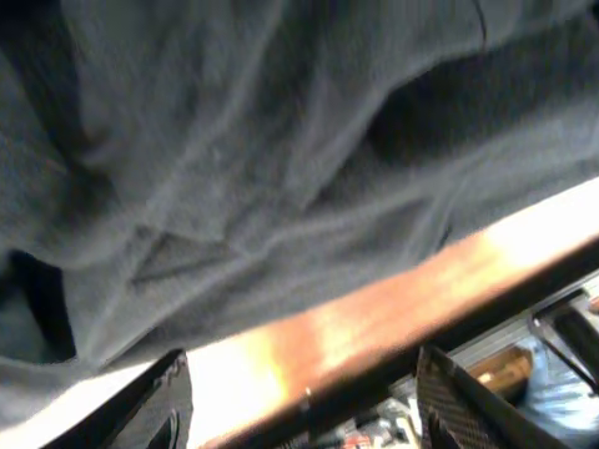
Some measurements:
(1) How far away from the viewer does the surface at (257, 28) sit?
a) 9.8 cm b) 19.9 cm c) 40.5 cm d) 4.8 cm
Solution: a
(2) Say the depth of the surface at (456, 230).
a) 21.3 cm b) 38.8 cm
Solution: a
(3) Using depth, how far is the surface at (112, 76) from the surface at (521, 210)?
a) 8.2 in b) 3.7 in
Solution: a
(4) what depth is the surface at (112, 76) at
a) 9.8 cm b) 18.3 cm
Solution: a
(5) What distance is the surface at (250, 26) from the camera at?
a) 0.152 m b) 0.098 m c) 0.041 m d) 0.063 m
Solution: b
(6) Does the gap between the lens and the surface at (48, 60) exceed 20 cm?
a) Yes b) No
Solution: b
